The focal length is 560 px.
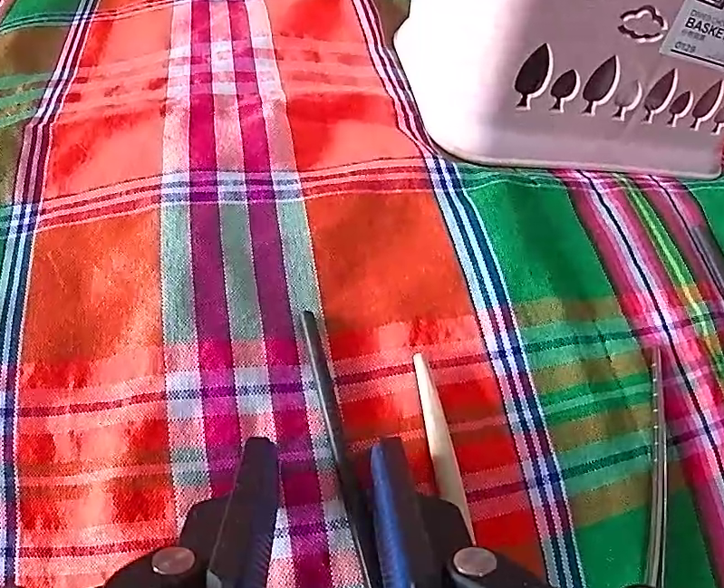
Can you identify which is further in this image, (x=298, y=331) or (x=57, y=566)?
(x=298, y=331)

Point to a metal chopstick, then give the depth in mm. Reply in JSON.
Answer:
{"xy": [657, 466], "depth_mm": 134}

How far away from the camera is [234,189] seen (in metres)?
0.166

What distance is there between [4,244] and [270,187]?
0.283 ft

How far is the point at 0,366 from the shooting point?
0.410ft

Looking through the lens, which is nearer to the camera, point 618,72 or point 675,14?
point 675,14

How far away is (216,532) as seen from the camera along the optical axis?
0.274ft

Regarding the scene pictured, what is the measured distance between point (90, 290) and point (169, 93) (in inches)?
3.52

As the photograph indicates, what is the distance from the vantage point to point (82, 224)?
0.503 feet

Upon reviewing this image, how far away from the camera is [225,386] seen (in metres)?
0.132

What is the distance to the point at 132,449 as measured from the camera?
0.120 m

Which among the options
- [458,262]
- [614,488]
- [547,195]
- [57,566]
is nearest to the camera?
[57,566]

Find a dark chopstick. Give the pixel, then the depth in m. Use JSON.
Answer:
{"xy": [319, 365], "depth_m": 0.139}

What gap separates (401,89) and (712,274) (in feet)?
0.461

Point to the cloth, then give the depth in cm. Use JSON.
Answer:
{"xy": [19, 220], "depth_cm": 15.1}

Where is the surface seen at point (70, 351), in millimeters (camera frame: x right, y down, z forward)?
(-76, 15, 131)

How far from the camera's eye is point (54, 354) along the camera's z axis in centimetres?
13.0

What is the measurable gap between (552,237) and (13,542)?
17.8cm

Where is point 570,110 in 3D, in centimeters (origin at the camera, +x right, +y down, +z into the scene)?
(7.6, -6.6, 18.4)

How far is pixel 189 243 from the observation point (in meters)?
0.153
